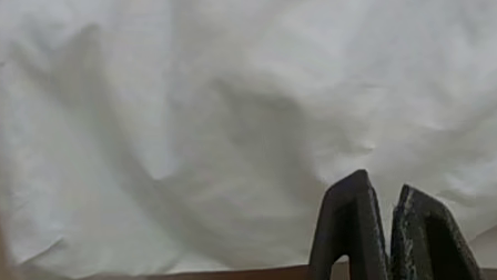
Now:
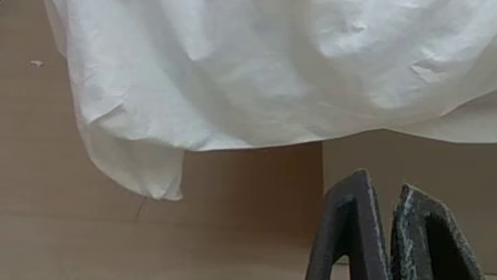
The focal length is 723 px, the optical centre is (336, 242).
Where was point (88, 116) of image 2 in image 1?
[18, 255]
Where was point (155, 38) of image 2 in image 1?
[107, 152]
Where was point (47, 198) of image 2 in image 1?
[3, 271]
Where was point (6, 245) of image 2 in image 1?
out of view
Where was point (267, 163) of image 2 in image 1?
hidden
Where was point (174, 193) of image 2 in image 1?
out of view
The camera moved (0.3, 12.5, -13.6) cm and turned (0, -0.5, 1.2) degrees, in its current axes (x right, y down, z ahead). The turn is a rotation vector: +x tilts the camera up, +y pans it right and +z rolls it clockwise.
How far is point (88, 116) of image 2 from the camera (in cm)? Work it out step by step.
Same point in image 1: (18, 255)
Lens distortion: small
Corrected for the turn = (18, 255) rotated by (0, 0.5, -1.2) degrees = (26, 262)
Shift in y = 262 - 116 = 146 px
Pixels from centre = 262 - 242 = 20 px
Depth = (focal length · move down - pixels from centre · move ahead) / shift = (723 · 12.5 - 20 · (-13.6)) / 146 = (9037.5 - (-272)) / 146 = 9309.5 / 146 = 63.8 cm
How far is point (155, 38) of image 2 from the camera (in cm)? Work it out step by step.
Same point in image 1: (107, 152)
Lens distortion: small
Corrected for the turn = (107, 152) rotated by (0, 0.5, -1.2) degrees = (112, 157)
Shift in y = 157 - 38 = 119 px
Pixels from centre = 157 - 242 = -85 px
Depth = (focal length · move down - pixels from centre · move ahead) / shift = (723 · 12.5 - (-85) · (-13.6)) / 119 = (9037.5 - 1156) / 119 = 7881.5 / 119 = 66.2 cm
